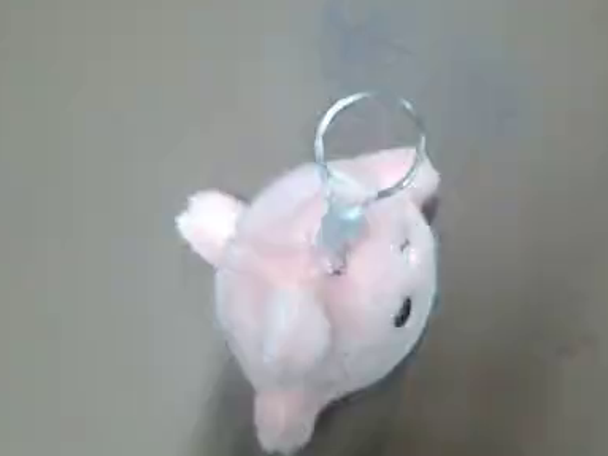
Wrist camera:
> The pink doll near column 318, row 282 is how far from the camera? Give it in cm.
Around 17.0 centimetres.
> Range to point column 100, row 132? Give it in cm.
Around 26.6 centimetres.
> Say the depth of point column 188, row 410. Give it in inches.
Around 9.9 inches.
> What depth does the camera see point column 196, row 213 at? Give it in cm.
Around 23.6 centimetres.
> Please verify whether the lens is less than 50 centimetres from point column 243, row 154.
Yes.
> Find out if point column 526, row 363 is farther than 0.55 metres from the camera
No.
